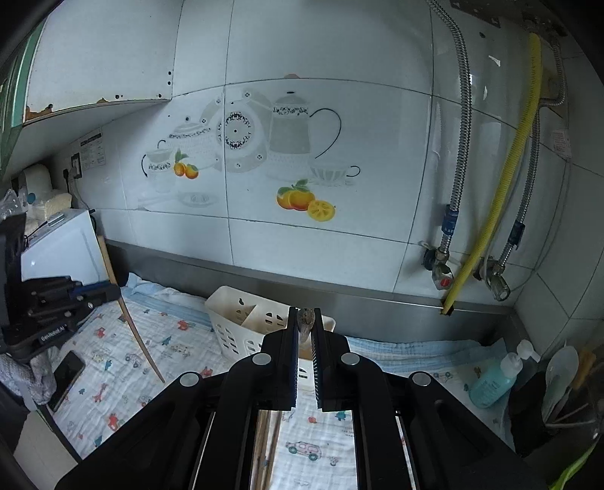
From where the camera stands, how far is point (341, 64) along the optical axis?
25.0 cm

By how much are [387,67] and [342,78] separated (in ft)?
0.23

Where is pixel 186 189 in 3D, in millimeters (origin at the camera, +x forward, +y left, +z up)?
(411, 230, 135)

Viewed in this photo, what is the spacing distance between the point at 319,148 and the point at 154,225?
0.42 meters

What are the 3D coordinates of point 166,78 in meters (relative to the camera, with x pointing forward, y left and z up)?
(0.281, 0.251, 0.333)

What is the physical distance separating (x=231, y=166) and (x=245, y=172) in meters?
0.03

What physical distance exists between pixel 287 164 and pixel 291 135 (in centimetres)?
4.9

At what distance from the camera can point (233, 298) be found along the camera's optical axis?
37.6 centimetres

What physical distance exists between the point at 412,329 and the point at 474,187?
0.987 feet

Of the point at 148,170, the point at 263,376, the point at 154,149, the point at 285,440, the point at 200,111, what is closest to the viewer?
the point at 263,376

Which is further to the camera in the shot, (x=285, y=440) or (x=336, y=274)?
(x=336, y=274)

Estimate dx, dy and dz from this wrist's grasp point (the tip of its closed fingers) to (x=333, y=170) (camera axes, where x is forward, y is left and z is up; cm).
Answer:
(21.0, -4.8, 16.9)

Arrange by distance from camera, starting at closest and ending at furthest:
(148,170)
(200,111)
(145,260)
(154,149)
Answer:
(200,111) < (154,149) < (148,170) < (145,260)

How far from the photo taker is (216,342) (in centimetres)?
43.3

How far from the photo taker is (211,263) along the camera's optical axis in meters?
0.48

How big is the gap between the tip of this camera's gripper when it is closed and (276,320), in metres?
0.25

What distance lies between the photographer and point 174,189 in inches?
16.48

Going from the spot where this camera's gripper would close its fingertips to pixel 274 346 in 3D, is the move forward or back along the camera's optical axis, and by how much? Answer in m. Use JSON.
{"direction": "back", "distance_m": 0.049}

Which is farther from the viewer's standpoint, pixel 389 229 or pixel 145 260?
pixel 145 260

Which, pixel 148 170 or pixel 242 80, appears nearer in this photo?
pixel 242 80

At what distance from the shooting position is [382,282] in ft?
1.37

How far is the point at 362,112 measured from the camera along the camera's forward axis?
28.3 cm

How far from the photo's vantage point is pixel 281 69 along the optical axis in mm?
270

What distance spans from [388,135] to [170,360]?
0.55 m

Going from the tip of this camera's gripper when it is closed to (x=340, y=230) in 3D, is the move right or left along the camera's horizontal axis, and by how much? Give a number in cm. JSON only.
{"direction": "right", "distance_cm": 6.4}

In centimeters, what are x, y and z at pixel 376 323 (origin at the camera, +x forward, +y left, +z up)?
(43.4, -14.9, -13.4)

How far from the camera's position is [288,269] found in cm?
45.2
